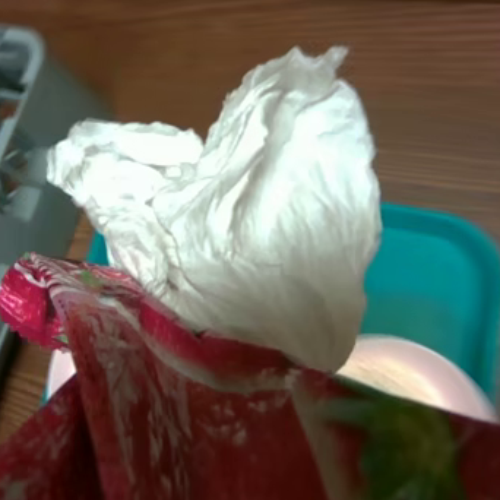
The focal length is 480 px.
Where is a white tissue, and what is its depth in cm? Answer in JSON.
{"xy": [236, 218], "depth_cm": 12.5}
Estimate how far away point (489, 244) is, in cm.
30.8
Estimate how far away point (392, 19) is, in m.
0.38
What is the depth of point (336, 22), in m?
0.40
